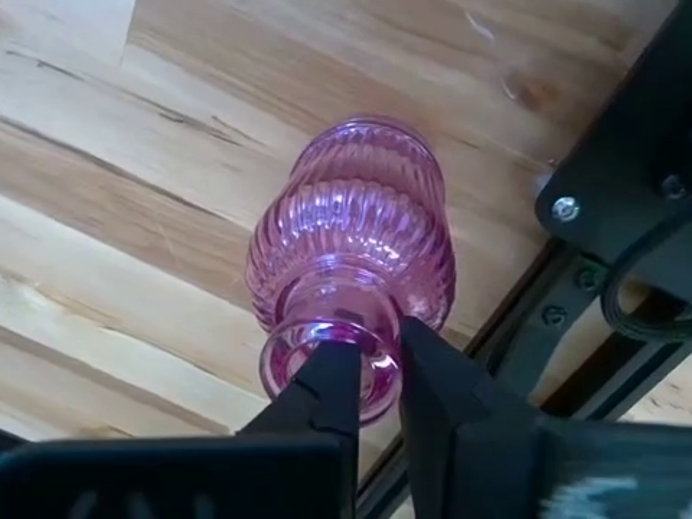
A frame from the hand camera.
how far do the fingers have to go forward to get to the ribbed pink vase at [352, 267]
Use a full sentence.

The approach-axis offset between the TCP and the ribbed pink vase at [352, 267] is 0.4 in.

